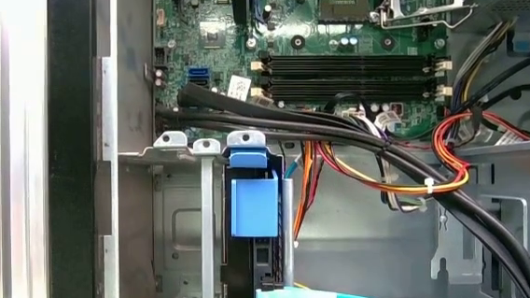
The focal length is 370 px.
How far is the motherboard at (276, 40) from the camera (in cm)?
30.8
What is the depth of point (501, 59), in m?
0.313
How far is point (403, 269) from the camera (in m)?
0.325
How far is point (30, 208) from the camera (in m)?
0.325
